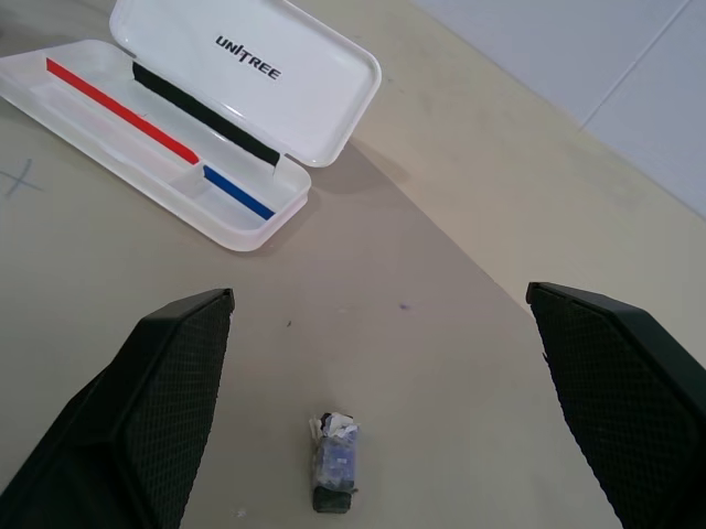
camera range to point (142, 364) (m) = 0.06
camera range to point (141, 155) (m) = 0.28
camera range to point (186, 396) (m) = 0.07
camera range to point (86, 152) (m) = 0.27
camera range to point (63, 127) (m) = 0.27
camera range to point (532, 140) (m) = 0.51
